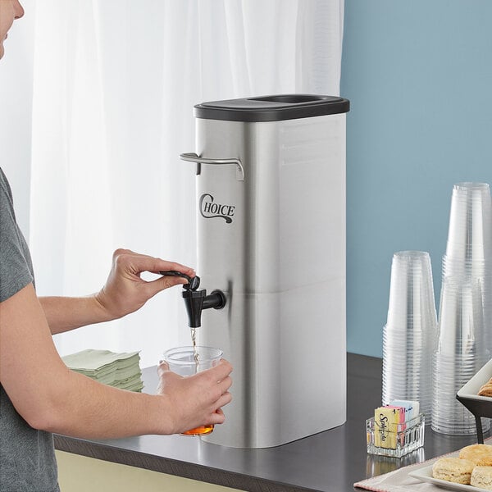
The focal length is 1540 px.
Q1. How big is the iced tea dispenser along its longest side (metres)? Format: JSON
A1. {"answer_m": 0.56}

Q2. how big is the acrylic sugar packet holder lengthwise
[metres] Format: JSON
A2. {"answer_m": 0.09}

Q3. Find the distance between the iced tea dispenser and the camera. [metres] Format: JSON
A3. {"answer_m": 2.44}

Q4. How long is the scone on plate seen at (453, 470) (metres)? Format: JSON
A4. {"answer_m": 0.06}

